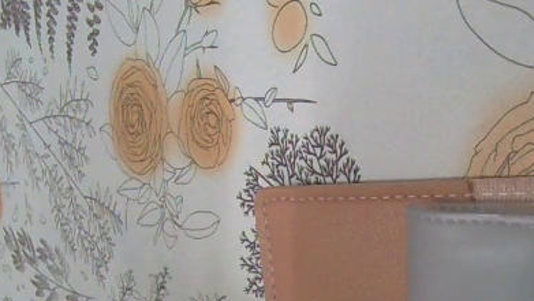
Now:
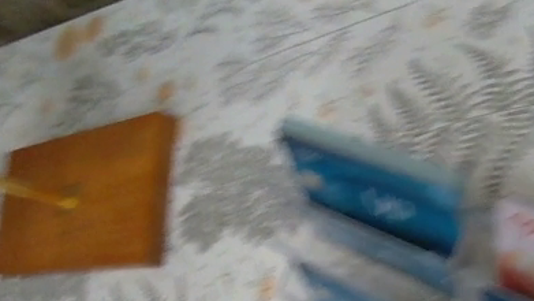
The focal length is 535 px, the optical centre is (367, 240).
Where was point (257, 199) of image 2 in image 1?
out of view
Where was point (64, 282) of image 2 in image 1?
out of view
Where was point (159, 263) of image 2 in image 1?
out of view
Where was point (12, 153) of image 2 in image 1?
out of view
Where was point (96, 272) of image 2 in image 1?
out of view
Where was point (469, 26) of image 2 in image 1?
out of view
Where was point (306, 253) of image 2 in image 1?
out of view
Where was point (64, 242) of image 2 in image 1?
out of view
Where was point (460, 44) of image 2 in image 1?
out of view
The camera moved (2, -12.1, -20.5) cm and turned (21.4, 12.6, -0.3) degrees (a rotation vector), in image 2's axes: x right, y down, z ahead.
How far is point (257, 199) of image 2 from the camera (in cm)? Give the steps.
Same point in image 1: out of view, so can't triangulate
Depth by eye: about 37.0 cm
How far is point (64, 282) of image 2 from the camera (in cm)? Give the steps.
Same point in image 1: out of view, so can't triangulate
Depth by eye: about 45.7 cm
